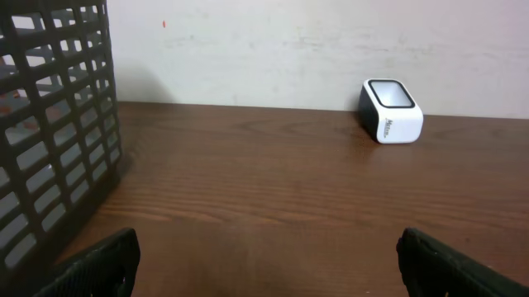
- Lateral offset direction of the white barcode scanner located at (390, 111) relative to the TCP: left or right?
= right
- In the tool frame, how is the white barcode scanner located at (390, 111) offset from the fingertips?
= 219 mm to the right, 77 mm down and 384 mm forward.
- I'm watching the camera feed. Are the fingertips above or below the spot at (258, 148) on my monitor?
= Below.
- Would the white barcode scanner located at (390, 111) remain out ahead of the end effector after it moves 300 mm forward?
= Yes.
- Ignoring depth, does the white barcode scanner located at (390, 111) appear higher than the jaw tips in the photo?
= Yes.
